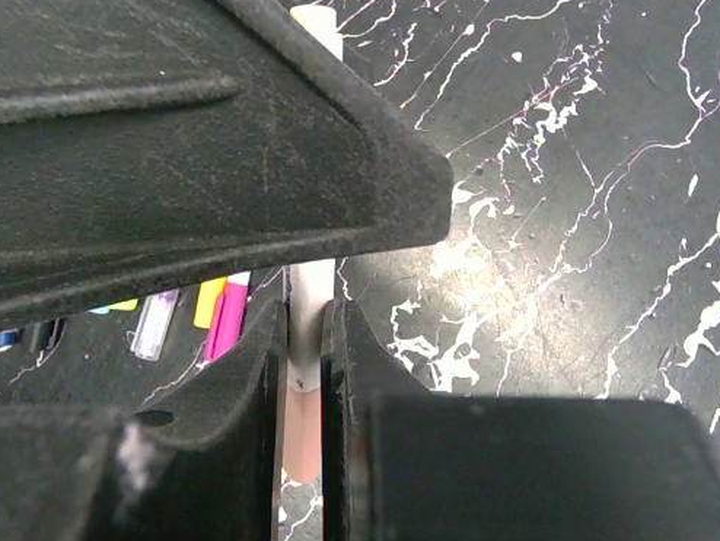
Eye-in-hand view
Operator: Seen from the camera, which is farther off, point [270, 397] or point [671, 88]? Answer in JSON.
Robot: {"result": "point [671, 88]"}
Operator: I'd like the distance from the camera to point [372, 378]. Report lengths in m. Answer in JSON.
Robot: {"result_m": 0.09}
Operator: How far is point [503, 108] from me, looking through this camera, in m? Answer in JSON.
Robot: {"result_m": 0.28}
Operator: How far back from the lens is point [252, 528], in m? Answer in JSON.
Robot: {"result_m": 0.07}
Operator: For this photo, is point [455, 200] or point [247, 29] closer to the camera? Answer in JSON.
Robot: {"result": "point [247, 29]"}
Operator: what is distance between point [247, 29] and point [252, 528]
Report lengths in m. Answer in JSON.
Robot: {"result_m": 0.06}
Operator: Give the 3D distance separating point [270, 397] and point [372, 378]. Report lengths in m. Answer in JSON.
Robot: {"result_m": 0.02}
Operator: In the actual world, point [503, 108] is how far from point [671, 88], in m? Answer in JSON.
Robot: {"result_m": 0.08}
